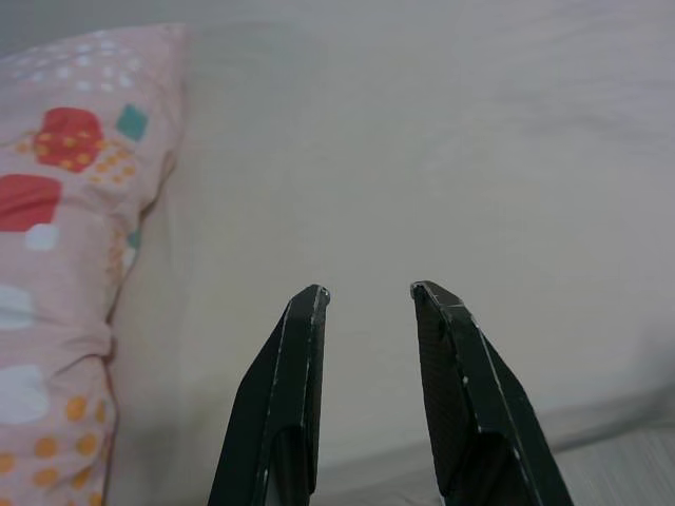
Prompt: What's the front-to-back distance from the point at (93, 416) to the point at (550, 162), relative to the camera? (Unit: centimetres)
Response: about 11.3 cm

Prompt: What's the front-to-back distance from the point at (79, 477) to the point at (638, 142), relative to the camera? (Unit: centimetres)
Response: about 13.8 cm

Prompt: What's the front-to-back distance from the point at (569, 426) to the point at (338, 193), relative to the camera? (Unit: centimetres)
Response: about 11.2 cm

